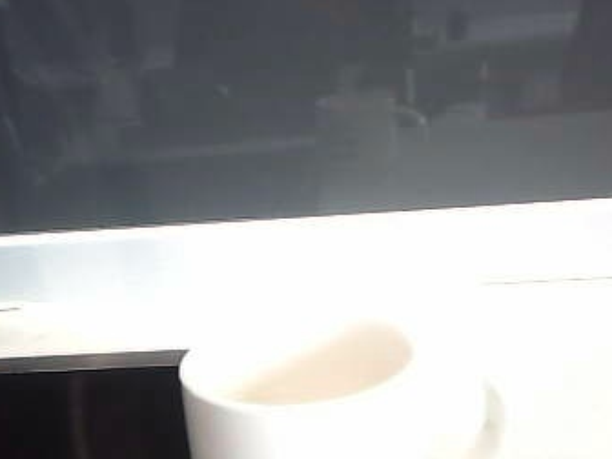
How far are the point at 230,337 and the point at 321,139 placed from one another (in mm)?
324

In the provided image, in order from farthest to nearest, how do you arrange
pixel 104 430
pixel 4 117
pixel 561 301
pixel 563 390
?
pixel 4 117 → pixel 561 301 → pixel 104 430 → pixel 563 390

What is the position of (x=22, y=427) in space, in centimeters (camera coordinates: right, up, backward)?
(-17.5, -12.2, -51.1)

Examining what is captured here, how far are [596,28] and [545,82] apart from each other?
0.159 ft

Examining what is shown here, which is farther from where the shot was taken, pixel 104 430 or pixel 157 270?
pixel 157 270

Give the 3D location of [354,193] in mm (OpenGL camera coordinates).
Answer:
(36, 27, -625)

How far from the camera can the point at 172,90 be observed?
0.613 metres

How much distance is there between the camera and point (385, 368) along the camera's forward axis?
302 millimetres

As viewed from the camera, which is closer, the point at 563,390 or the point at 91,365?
the point at 563,390

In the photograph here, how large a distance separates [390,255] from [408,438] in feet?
1.129

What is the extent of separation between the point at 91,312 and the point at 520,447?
352 mm

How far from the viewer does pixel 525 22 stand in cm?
58.2

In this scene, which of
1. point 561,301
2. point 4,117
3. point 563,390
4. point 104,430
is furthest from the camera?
point 4,117

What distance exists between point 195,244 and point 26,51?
0.610 feet

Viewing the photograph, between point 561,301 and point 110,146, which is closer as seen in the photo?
point 561,301

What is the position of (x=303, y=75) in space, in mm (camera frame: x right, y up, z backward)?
(-2, 112, -604)

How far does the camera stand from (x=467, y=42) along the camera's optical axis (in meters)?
0.589

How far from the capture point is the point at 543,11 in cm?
57.9

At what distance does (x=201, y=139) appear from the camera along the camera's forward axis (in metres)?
0.622

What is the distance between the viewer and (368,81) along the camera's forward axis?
601mm

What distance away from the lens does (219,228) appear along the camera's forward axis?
0.623m

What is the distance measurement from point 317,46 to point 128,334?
24.3cm

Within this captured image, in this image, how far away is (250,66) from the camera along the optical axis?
60.5cm
